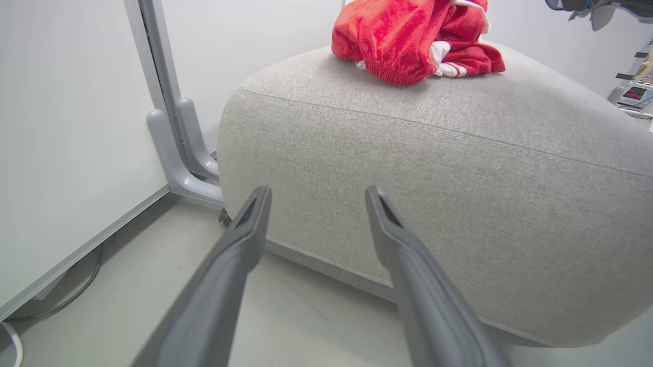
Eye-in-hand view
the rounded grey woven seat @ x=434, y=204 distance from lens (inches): 9.8
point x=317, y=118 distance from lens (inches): 10.9
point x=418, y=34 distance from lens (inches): 9.6
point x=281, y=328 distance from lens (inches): 15.6
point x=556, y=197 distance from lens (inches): 8.3
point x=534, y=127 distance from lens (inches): 9.0
